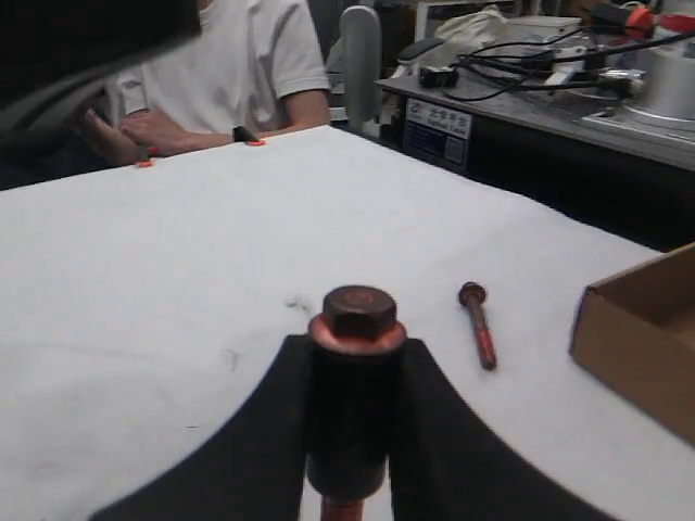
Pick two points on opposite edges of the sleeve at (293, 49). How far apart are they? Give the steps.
Actual span ≈ 9.3 cm
Opposite edges: (273, 54), (319, 43)
Apparent span = √((319 - 273)² + (54 - 43)²) = 47 px
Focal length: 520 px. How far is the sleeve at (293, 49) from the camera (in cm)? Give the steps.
Distance = focal length · actual span / apparent span = 520 · 9.3 / 47 = 102.9 cm
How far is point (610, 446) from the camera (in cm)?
27.0
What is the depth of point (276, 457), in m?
0.072
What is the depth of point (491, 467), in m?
0.071
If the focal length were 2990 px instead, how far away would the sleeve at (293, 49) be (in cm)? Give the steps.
Distance = focal length · actual span / apparent span = 2990 · 9.3 / 47 = 591.6 cm
